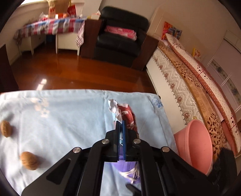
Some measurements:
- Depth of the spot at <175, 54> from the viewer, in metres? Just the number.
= 0.944
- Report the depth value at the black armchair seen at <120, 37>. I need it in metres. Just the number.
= 0.978
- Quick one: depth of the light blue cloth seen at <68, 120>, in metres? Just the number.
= 0.161
